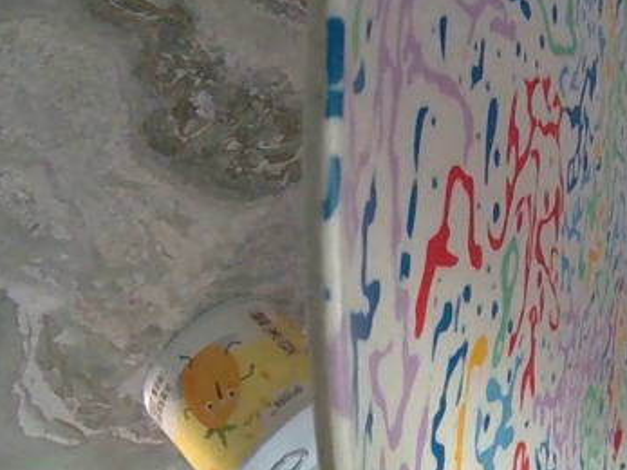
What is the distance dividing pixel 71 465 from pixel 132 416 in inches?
1.24

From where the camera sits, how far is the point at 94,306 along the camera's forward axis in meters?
0.255

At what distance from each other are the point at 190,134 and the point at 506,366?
15.1cm

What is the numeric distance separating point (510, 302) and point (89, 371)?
0.202 metres

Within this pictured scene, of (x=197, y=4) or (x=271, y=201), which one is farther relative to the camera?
(x=271, y=201)

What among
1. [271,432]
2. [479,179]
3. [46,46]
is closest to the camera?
[479,179]

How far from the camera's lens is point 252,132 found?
25.6 cm

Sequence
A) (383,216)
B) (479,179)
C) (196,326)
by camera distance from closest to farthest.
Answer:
(383,216)
(479,179)
(196,326)

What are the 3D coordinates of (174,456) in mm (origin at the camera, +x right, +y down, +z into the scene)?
(-71, 113, 364)

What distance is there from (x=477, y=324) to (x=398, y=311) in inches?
1.20

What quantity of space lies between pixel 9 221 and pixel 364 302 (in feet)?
0.556

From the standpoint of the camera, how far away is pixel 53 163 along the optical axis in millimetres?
208

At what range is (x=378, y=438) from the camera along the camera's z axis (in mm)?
71

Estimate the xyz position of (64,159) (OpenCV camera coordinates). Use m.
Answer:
(-0.070, -0.021, 0.210)

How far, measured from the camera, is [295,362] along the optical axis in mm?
291

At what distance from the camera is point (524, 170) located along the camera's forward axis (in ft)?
0.377

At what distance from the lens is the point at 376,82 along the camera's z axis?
0.067m

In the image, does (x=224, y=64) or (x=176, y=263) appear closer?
(x=224, y=64)

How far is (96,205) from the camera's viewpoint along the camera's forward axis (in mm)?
228

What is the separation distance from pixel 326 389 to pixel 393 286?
1.8 centimetres

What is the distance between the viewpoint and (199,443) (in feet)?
0.935

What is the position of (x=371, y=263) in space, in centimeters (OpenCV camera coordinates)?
(0.6, 0.3, 6.9)

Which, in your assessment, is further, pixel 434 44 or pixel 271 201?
pixel 271 201
